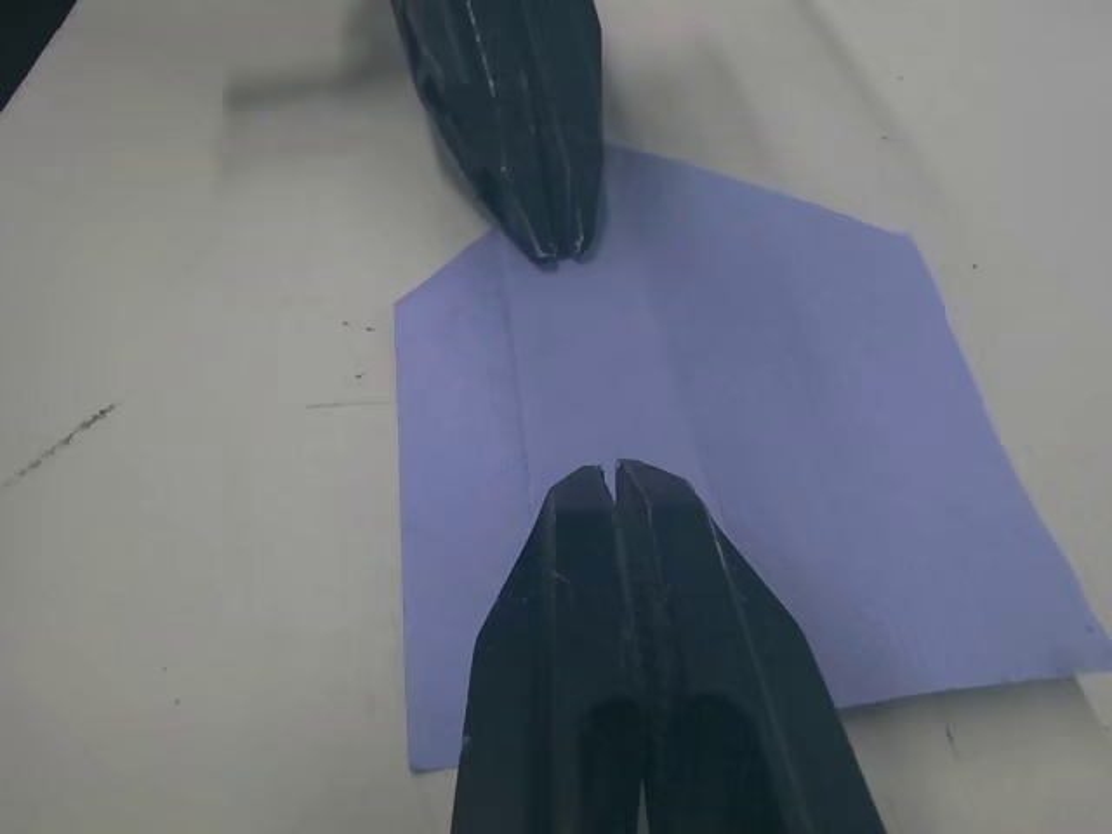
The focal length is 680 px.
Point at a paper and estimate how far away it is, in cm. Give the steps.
Position in the image: (751, 343)
Endpoints: (401, 478), (977, 393)
Span in the image = √((977 − 401)² + (478 − 393)²) = 582 px
True span ≈ 9.8 cm
Distance = focal length × true span / span in the image = 680 × 9.8 / 582 = 11.5 cm
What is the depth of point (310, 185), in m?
0.142
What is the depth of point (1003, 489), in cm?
10.5
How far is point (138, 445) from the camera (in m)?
0.110
